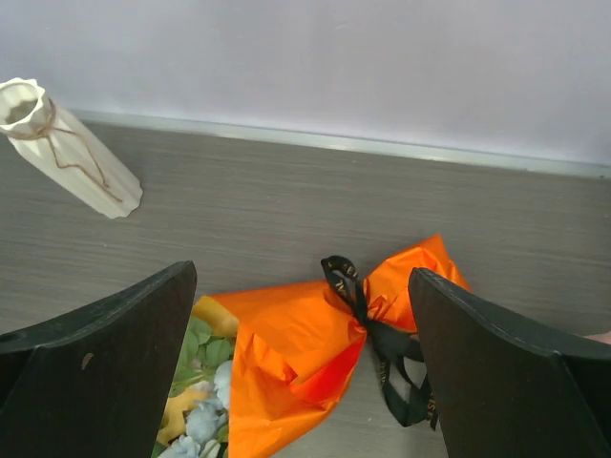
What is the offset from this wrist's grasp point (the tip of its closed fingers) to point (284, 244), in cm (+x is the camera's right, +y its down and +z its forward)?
(-3.2, 0.7, 43.9)

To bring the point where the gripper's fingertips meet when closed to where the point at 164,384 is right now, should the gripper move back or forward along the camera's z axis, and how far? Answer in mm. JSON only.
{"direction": "back", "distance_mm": 29}

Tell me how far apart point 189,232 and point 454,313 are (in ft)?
1.809

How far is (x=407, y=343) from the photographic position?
462mm

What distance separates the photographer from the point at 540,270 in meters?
0.557

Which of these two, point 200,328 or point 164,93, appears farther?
point 164,93

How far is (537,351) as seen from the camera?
0.220ft

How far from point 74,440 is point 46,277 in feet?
2.058

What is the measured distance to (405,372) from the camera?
483 millimetres

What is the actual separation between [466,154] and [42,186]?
2.421 feet

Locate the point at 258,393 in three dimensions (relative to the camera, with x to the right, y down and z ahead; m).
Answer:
(-0.057, 0.194, 0.437)

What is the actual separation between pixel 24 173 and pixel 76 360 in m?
0.753

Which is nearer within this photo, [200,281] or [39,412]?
[39,412]

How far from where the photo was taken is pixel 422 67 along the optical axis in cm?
50.4

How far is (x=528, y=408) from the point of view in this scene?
7.0cm

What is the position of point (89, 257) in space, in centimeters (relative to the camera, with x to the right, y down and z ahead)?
(-35.0, 4.6, 59.5)

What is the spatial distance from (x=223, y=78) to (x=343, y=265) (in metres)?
0.348

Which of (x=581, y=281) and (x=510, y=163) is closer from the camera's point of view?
(x=581, y=281)

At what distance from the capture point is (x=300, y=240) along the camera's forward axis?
59.0 cm

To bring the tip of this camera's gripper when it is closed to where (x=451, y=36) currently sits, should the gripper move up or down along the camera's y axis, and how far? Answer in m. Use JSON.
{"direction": "up", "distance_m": 0.252}

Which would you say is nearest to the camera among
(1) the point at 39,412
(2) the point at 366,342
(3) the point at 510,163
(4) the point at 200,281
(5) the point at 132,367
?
(1) the point at 39,412

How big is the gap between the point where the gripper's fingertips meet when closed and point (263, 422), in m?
0.340

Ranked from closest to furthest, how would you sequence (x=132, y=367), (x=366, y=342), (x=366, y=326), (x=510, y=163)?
1. (x=132, y=367)
2. (x=366, y=326)
3. (x=366, y=342)
4. (x=510, y=163)

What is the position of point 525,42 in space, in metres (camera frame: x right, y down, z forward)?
(0.261, -0.223, 0.442)

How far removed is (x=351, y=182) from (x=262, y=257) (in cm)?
19.3

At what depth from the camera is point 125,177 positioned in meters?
0.578

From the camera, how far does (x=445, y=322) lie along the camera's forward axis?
4.37 inches
